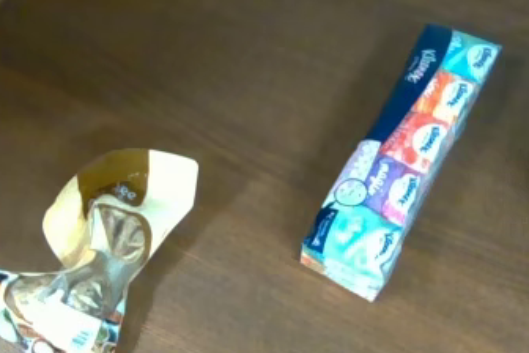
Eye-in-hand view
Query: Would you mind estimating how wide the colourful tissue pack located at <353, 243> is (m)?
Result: 0.067m
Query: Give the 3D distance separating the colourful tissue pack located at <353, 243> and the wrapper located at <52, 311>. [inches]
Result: 9.6in
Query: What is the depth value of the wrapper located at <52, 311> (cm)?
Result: 40.7cm
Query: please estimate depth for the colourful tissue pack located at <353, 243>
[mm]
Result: 399mm
